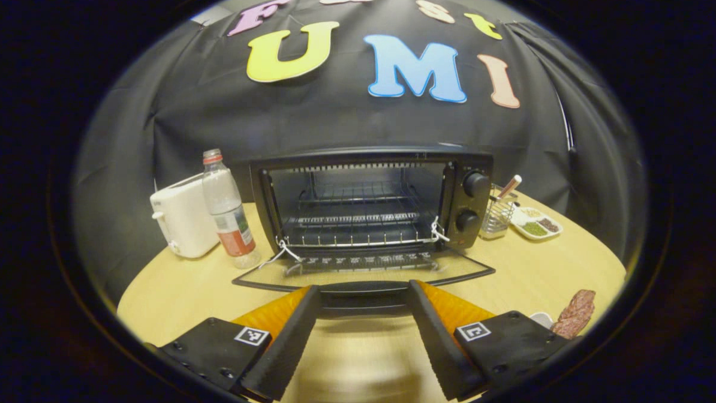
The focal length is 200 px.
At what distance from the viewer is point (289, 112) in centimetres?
51.8

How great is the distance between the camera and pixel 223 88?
443 mm

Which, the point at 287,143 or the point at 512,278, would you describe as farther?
the point at 287,143

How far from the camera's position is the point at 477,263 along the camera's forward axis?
0.909 ft

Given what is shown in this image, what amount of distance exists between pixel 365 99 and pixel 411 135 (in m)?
0.194

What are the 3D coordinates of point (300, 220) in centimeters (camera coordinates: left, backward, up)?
(11.7, -37.8, -4.5)

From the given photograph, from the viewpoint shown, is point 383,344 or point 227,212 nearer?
point 383,344

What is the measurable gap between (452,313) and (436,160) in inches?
8.08

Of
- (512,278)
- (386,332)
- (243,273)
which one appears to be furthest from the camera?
(243,273)

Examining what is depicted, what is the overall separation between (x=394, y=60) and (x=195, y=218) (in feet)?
2.510

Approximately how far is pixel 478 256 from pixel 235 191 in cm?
45.2

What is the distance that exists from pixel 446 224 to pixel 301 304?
247 mm

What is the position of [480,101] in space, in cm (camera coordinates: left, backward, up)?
(-46.2, -52.2, 43.3)

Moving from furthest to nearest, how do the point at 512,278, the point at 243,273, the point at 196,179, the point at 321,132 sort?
the point at 321,132, the point at 196,179, the point at 243,273, the point at 512,278

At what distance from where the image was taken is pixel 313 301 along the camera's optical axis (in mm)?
129

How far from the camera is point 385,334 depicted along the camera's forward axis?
17.2cm

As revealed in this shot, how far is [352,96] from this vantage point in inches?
20.28

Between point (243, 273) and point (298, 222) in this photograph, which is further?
point (298, 222)

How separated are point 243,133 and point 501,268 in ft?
2.612

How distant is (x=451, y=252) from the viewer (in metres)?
0.317

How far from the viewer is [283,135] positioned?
544mm

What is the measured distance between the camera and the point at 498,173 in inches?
24.69

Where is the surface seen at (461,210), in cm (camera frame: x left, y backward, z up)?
(-15.8, -26.3, -1.5)
